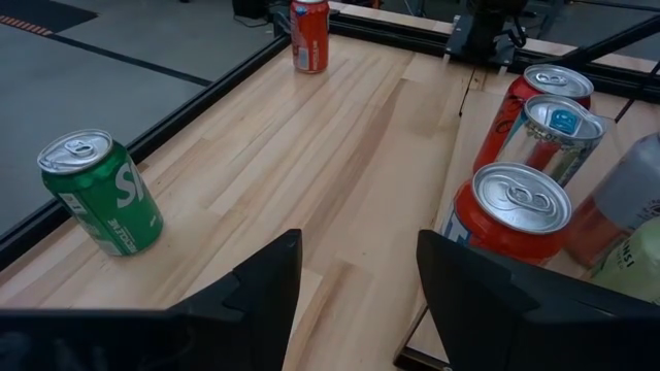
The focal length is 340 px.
estimated 3D distance, the spot at 301,164 to the blue-topped can at 557,134 ... 11.8 inches.
the blue-topped can at 557,134 camera range ... 8.6 inches.
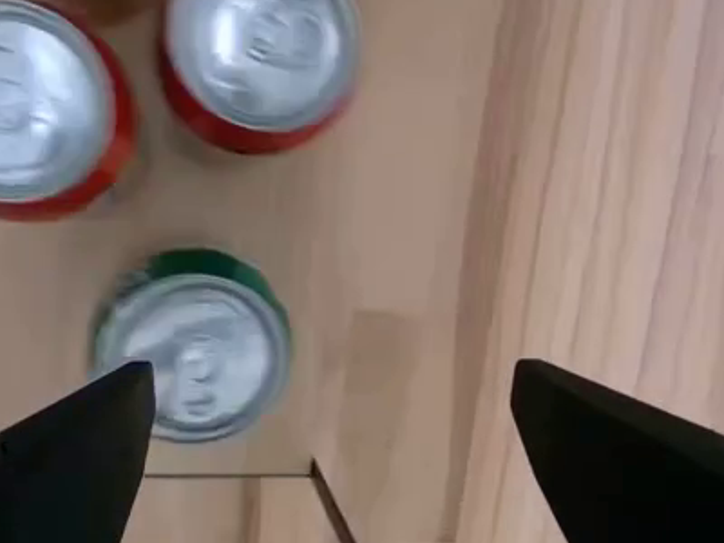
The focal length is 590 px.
estimated 3D distance, the green can at 192,353 to the spot at 415,489 ... 10.3 inches.
the green can at 192,353 camera range ... 6.6 inches.
